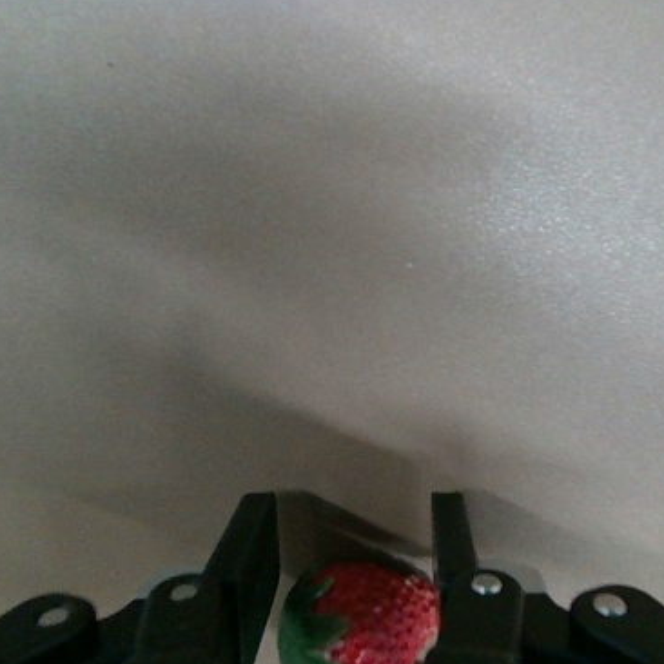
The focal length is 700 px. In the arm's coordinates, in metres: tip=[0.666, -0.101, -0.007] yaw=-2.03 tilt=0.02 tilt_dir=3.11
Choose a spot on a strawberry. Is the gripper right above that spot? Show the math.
Strawberry: pixel (361, 639)
Going straight down, the gripper lands at: (355, 552)
Gap right in the image: about 0.002 m
Gap up in the image: about -0.006 m
Image right, in the arm's axes = (cos(yaw), sin(yaw)) = (cos(-2.03), sin(-2.03)) = (-0.443, -0.896)
Image up, in the arm's axes = (-sin(yaw), cos(yaw)) = (0.896, -0.443)
Move = gap right * image right + gap up * image up = 0.002 * (-0.443, -0.896) + (-0.006) * (0.896, -0.443) = (-0.006, 0.001) m
Goal = tip + move = (0.666, -0.101) + (-0.006, 0.001) = (0.660, -0.100) m
Distance to move = sqrt((-0.006)^2 + 0.001^2) = 0.006 m
Lined up (within 0.02 m)? 0.006 < 0.02, so yes
